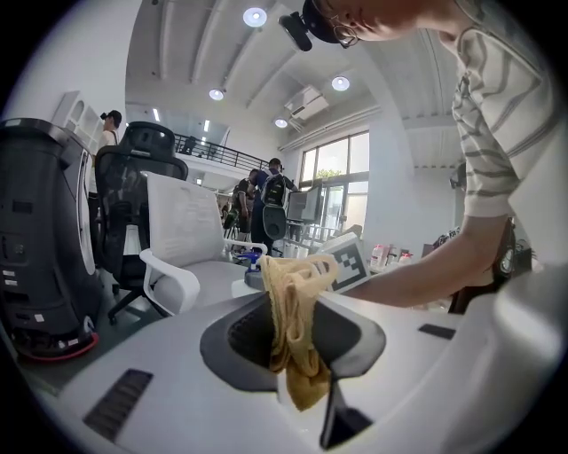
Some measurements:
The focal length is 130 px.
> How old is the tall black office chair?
The photo can't show its age.
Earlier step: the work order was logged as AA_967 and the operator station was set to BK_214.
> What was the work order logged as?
AA_967
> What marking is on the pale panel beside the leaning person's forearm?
A blocky black-and-white square pattern
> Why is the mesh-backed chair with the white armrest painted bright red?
That chair isn't red; it is white and light grey.
> How far is the spot at pixel column 403, row 162 from me, looking through this camera? No need to be exact.
2.7 m
> Is the separation between the cloth at column 295, row 324 and the camera under 0.2 m? Return a boolean.
true
